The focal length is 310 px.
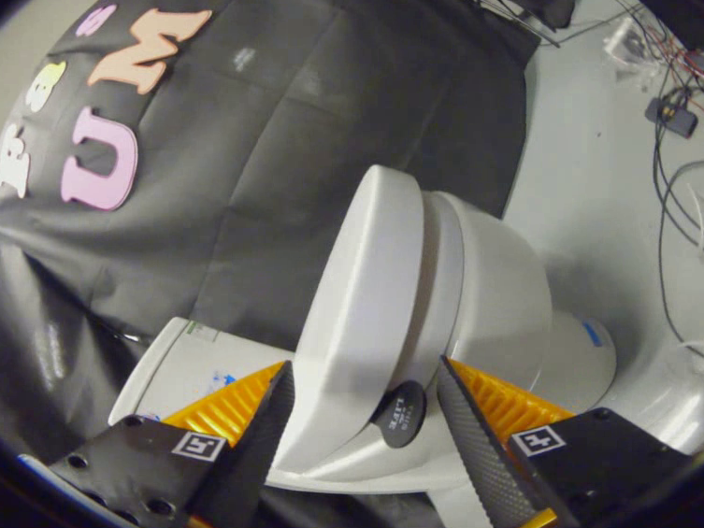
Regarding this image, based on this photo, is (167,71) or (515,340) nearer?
(515,340)

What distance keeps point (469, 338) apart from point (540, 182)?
664 mm

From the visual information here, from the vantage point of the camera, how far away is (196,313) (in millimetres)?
762

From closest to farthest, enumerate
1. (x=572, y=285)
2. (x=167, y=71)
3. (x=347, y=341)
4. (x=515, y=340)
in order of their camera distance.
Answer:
(x=347, y=341) < (x=515, y=340) < (x=572, y=285) < (x=167, y=71)

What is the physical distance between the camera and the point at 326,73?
58.0 centimetres

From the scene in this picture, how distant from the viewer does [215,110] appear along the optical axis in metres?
0.592

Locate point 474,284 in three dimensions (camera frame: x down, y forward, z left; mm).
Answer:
(14, 169, -71)

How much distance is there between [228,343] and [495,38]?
115.4 centimetres

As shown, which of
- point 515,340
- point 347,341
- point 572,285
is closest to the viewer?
point 347,341

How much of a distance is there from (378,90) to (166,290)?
802mm

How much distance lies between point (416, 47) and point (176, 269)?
2.981 feet

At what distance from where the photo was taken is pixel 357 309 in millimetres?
147

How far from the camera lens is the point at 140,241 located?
2.261ft

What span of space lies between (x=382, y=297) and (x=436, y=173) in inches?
24.43

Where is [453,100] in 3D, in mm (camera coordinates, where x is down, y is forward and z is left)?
(-463, 626, -248)

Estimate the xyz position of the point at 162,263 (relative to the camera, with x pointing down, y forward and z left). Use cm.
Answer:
(0.4, 71.3, 51.1)

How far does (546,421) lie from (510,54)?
41.60 inches

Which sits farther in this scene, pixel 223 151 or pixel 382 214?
pixel 223 151

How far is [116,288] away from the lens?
0.718 meters

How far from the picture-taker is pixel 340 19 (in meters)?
0.526

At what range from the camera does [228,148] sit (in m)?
0.628

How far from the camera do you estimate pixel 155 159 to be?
61.8 centimetres
